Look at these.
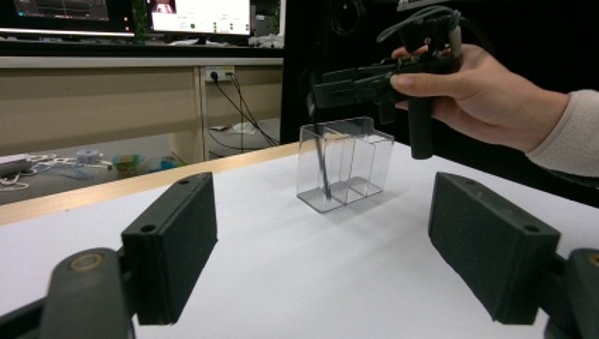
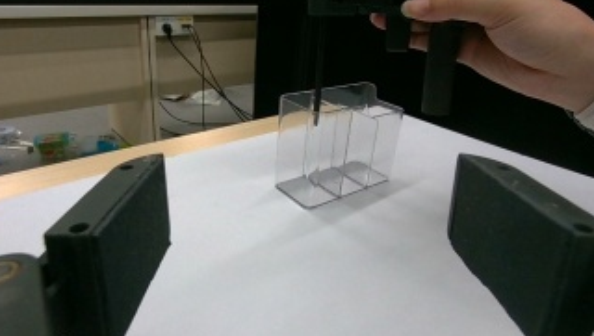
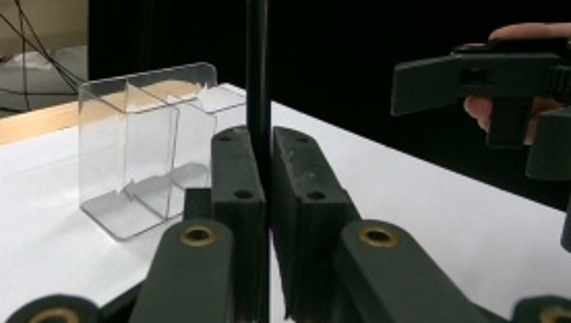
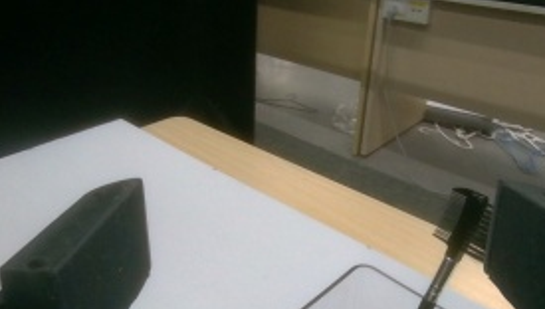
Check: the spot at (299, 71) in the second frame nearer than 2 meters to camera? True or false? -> true
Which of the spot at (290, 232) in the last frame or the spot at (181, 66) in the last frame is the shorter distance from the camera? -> the spot at (290, 232) in the last frame
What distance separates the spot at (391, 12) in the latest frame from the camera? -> approx. 1.52 meters
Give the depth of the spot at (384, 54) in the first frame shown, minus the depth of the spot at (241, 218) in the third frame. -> 1.15 meters
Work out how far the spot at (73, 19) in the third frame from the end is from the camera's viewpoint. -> approx. 1.36 meters
